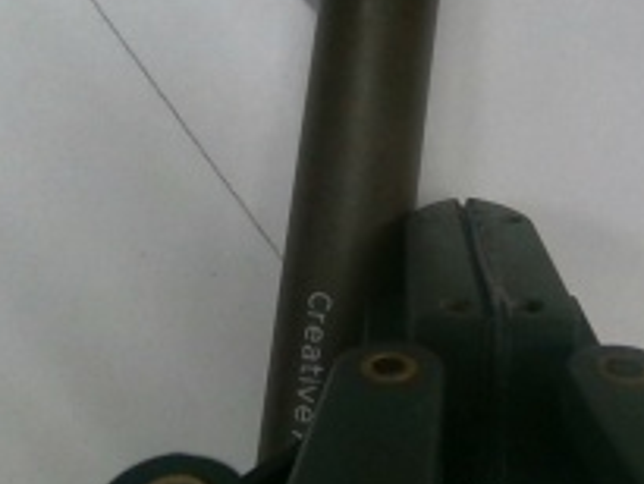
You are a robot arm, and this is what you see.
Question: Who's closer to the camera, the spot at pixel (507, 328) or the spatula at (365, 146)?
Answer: the spot at pixel (507, 328)

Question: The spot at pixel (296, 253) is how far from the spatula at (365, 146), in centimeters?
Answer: 1.9 cm

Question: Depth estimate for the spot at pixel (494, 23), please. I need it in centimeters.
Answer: 11.3 cm

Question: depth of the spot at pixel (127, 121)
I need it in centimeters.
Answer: 12.3 cm

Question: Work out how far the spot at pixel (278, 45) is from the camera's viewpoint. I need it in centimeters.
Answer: 12.0 cm

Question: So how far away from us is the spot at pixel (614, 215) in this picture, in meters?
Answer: 0.107 m

